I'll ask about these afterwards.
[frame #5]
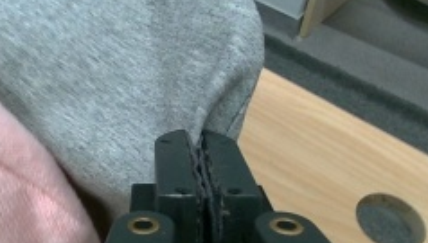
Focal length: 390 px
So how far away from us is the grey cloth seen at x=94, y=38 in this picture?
Approximately 15.1 cm
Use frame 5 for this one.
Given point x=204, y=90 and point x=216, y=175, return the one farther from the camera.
Point x=204, y=90
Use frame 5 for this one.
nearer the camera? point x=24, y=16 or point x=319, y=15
Point x=24, y=16
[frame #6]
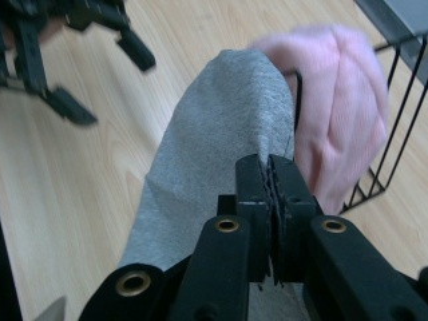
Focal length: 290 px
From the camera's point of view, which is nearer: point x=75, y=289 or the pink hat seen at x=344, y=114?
The pink hat seen at x=344, y=114
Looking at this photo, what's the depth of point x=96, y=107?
Approximately 37.0 cm
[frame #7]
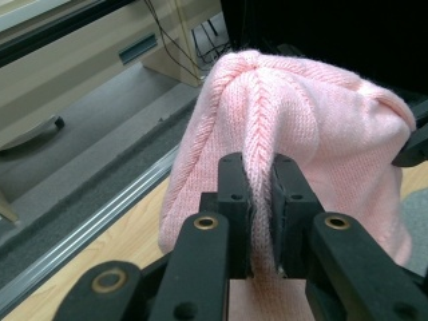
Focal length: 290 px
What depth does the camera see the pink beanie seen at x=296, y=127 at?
Approximately 11.3 cm
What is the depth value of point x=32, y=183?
Approximately 144.9 cm
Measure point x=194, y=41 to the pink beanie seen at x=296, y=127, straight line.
Approximately 166.7 cm
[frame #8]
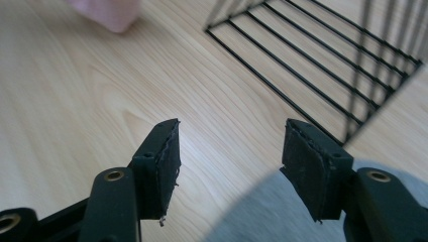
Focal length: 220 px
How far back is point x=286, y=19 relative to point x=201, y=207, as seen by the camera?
Approximately 11.1 cm
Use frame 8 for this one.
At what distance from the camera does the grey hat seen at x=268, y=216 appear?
Approximately 15.0 cm
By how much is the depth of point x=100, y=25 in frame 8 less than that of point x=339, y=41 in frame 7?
103.8 cm
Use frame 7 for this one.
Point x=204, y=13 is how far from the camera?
Approximately 155.9 cm
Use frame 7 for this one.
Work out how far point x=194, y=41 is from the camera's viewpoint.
Approximately 164.0 cm
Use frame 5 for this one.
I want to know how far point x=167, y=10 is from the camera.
Approximately 14.7 cm
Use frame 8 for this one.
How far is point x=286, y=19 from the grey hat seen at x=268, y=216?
Approximately 23.3 cm
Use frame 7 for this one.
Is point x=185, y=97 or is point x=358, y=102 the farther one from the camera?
Point x=185, y=97
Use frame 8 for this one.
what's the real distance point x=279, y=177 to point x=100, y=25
Approximately 25.7 cm
